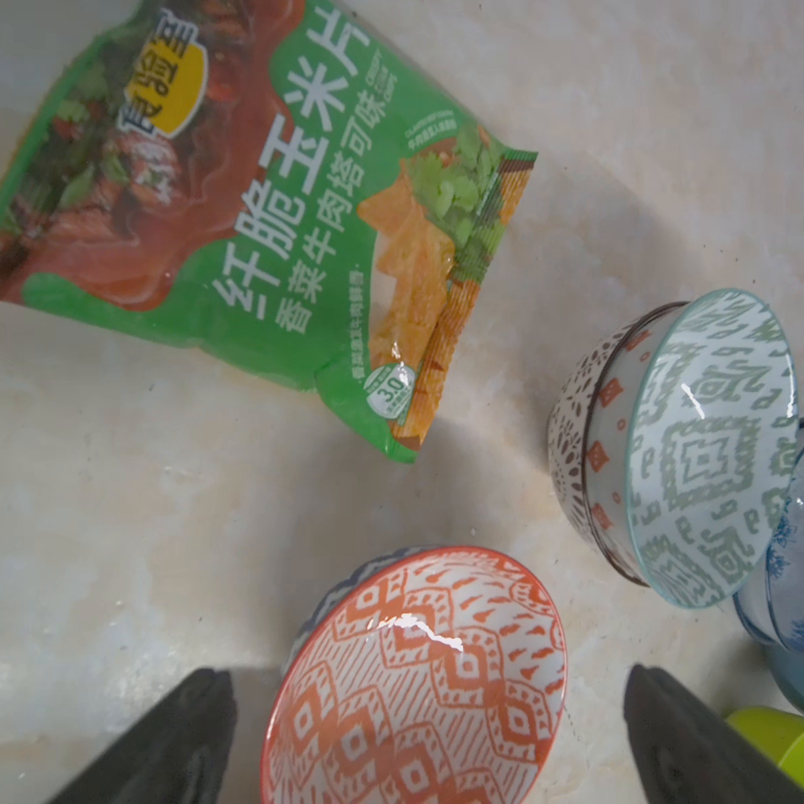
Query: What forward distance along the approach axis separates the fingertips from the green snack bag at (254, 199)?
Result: 0.081 metres
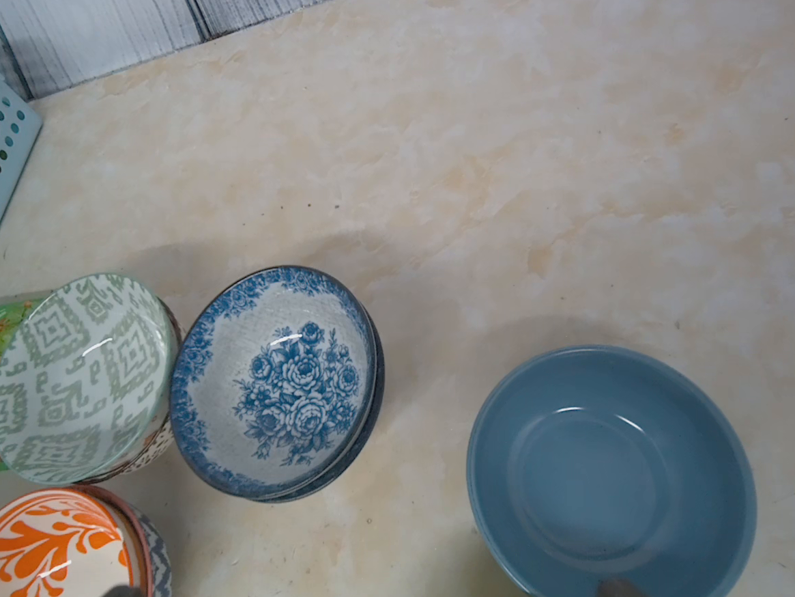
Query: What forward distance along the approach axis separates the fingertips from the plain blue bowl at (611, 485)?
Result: 0.112 metres
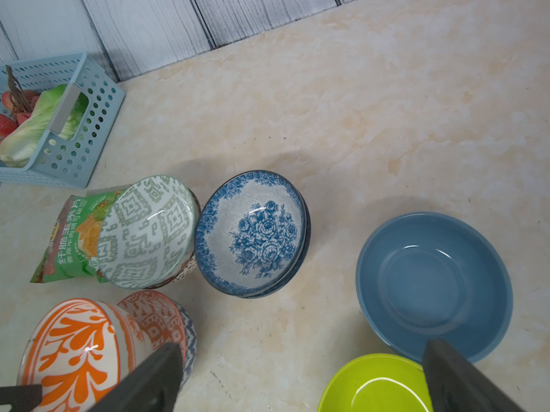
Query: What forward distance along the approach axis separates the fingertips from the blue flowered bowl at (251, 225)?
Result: 0.175 metres
